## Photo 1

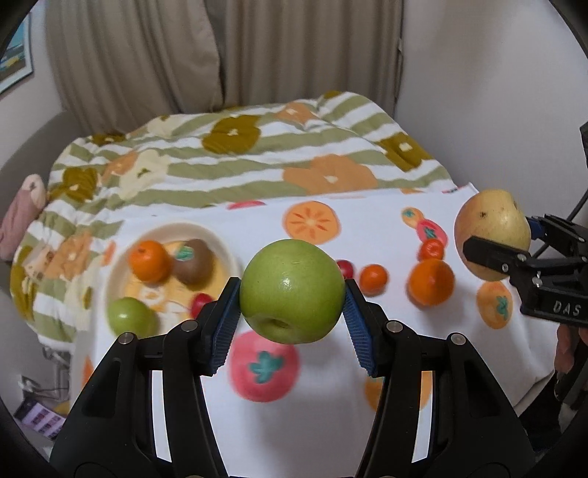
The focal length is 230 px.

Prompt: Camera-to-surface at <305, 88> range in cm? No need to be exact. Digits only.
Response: 113

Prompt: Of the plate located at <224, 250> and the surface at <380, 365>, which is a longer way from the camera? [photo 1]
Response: plate located at <224, 250>

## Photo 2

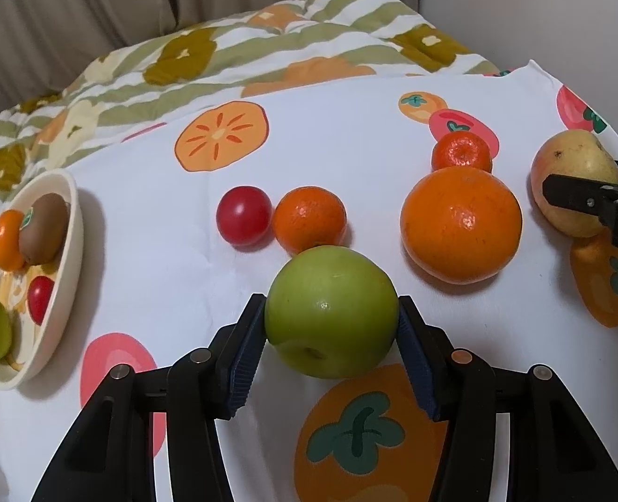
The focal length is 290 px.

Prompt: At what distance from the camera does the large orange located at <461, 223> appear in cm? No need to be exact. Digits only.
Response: 11

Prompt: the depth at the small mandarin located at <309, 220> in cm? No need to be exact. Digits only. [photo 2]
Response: 13

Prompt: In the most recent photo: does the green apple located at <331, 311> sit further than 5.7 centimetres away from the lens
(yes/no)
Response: yes

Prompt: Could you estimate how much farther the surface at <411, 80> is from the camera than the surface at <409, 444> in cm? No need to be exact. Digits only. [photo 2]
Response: 12

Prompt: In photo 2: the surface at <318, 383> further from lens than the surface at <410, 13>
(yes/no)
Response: no

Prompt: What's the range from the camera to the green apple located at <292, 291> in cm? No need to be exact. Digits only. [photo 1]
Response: 9

